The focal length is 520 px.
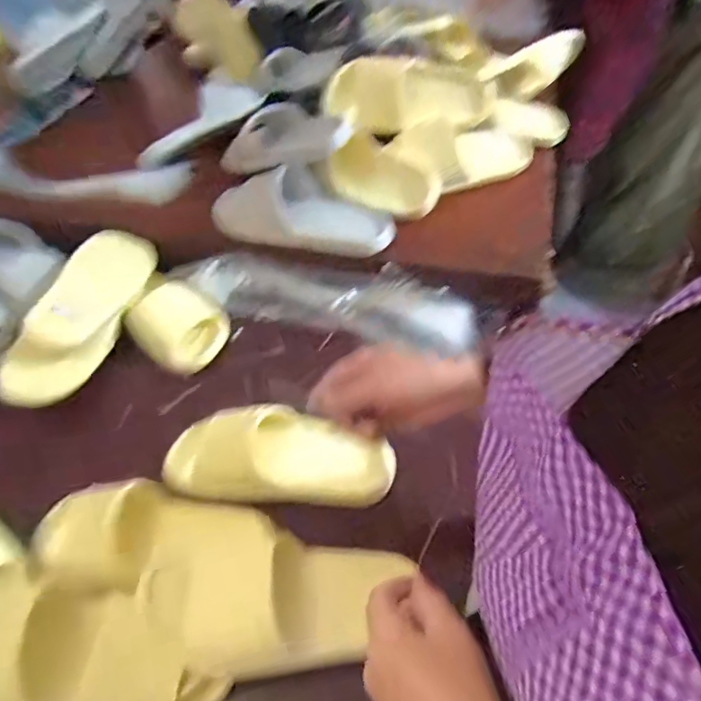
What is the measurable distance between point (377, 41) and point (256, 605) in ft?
3.459

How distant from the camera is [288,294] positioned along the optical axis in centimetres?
74.9

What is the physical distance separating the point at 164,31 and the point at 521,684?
4.369ft

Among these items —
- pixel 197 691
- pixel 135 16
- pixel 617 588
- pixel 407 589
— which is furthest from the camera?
pixel 135 16

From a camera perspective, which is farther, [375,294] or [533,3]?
[533,3]

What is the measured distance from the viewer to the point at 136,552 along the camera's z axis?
1.655 ft

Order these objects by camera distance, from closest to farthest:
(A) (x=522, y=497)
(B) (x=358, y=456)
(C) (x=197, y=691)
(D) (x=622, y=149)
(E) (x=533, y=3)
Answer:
(A) (x=522, y=497), (C) (x=197, y=691), (B) (x=358, y=456), (E) (x=533, y=3), (D) (x=622, y=149)

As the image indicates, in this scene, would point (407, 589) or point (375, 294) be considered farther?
point (375, 294)

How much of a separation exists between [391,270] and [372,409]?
1.035ft

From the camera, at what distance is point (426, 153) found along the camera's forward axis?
2.607ft

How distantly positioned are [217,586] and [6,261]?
601mm

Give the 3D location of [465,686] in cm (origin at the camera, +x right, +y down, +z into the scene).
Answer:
(6.3, 18.3, 28.3)

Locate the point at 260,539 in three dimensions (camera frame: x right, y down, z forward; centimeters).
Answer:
(-9.5, 19.9, 54.6)

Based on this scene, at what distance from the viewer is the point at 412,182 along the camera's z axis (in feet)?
2.473

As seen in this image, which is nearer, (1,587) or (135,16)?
(1,587)

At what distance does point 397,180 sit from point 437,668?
61.1 centimetres

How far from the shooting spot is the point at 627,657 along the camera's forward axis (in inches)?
7.12

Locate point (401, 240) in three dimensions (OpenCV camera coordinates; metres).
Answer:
(0.073, -0.158, 0.745)

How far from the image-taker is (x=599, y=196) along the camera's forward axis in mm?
1476

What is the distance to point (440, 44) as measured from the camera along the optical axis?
111.7cm

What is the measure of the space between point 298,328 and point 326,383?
0.967ft

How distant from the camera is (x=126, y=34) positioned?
39.31 inches

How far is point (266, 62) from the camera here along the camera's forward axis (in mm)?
960
